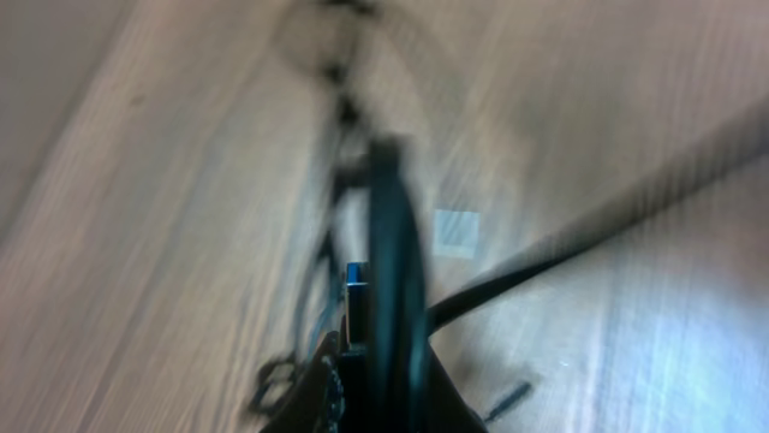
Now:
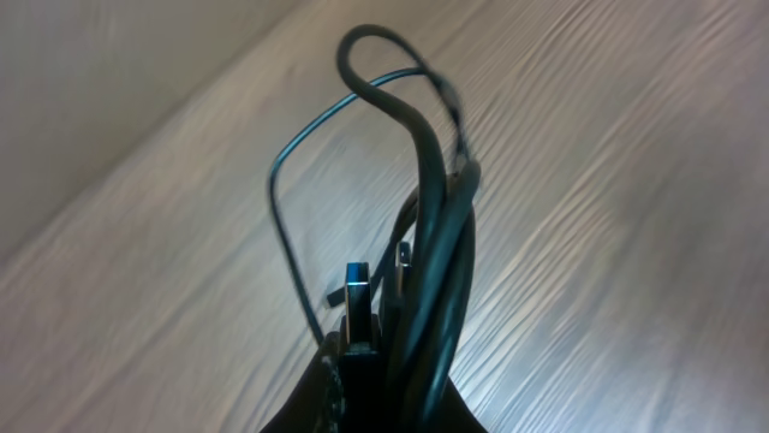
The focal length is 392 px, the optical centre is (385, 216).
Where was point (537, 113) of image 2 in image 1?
[407, 52]
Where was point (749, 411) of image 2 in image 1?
[698, 293]
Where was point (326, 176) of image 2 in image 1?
[208, 196]
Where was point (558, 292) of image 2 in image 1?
[476, 237]
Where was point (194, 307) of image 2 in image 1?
[118, 375]
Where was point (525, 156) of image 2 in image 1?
[406, 104]
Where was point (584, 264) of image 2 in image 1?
[496, 197]
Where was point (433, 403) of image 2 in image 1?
on the gripper
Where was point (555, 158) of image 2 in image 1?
[438, 94]
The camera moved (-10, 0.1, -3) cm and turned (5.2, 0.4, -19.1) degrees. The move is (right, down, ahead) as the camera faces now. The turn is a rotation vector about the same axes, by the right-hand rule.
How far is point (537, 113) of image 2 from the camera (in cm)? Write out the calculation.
Same point in image 1: (407, 52)
Lens distortion: small
Without the rotation = (407, 52) rotated by (-5.2, -0.4, 19.1) degrees = (449, 107)
Parallax in x = 449 − 537 = -88 px
Pixels from centre = 449 − 385 = 64 px
Depth = (focal length × move right − pixels from centre × move ahead) / parallax = (392 × (-10) − 64 × (-3)) / (-88) = (-3920 − (-192)) / (-88) = -3728 / (-88) = 42.4 cm
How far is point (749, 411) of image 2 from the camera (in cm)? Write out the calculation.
Same point in image 1: (698, 293)
Lens distortion: small
Without the rotation = (698, 293) rotated by (-5.2, -0.4, 19.1) degrees = (655, 431)
Parallax in x = 655 − 749 = -94 px
Pixels from centre = 655 − 385 = 270 px
Depth = (focal length × move right − pixels from centre × move ahead) / parallax = (392 × (-10) − 270 × (-3)) / (-94) = (-3920 − (-810)) / (-94) = -3110 / (-94) = 33.1 cm
